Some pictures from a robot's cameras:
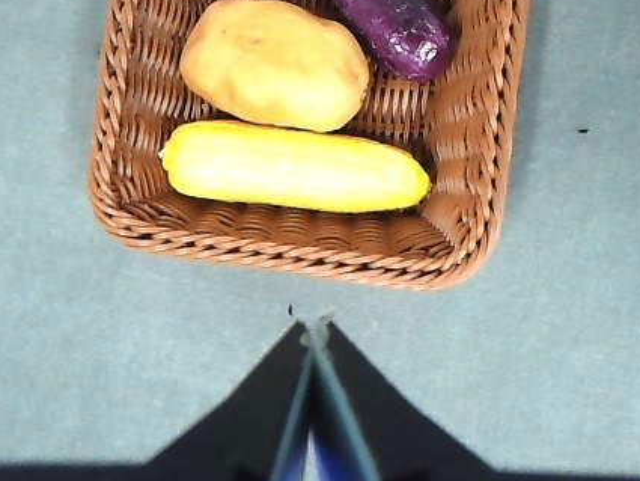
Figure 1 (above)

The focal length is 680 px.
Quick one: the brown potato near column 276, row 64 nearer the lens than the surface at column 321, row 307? Yes
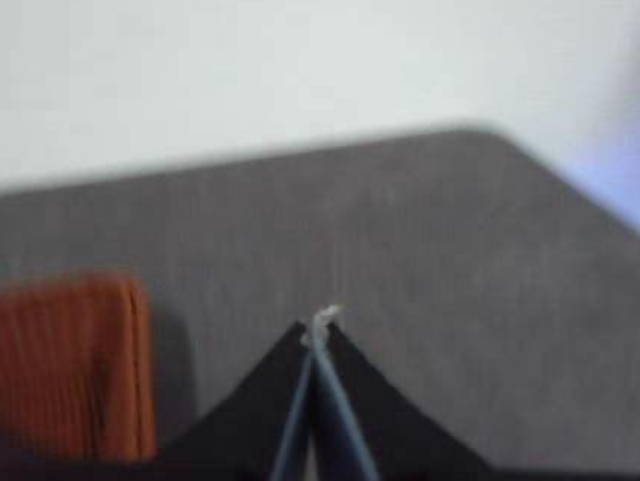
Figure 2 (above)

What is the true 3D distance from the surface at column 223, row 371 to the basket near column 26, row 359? 0.132 m
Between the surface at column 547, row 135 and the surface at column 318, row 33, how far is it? 0.332 m
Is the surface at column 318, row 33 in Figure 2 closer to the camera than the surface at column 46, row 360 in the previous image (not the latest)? No
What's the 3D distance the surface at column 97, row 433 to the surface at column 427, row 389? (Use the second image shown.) 0.208 m
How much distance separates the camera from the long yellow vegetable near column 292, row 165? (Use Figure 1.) 0.323 m
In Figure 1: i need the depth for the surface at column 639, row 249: 0.366 m
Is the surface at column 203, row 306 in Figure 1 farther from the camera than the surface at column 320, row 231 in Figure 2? No
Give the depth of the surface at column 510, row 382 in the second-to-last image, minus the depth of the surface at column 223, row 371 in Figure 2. -0.100 m
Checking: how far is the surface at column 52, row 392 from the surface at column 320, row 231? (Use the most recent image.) 0.272 m
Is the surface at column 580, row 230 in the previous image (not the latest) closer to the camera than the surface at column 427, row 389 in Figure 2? Yes
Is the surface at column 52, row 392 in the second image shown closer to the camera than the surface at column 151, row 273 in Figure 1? No
